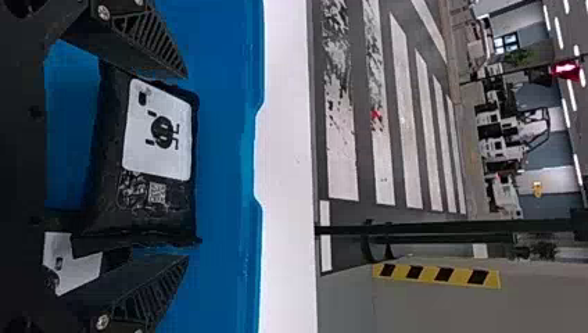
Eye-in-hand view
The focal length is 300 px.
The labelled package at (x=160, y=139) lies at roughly twenty-two centimetres from the camera.
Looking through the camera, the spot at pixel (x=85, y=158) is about twenty-one centimetres away.
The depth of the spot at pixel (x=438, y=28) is five hundred fifty-four centimetres.
